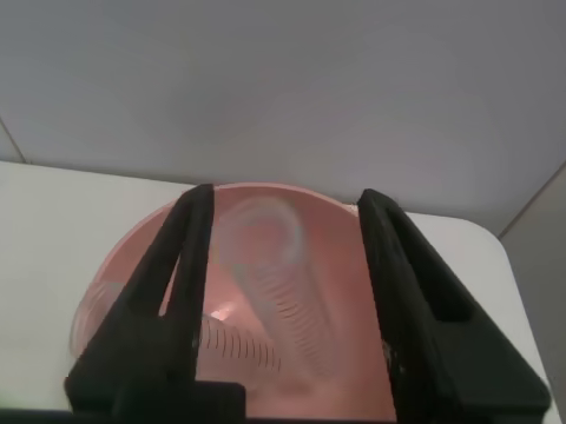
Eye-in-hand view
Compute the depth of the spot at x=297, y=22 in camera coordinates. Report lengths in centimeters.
20.4
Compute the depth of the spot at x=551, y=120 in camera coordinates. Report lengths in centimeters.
23.8
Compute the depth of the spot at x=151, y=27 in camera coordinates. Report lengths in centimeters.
21.1
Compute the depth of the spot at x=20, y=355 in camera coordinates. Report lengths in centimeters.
20.7
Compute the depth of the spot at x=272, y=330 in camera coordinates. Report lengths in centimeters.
21.4
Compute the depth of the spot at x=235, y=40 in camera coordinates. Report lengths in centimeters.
21.4
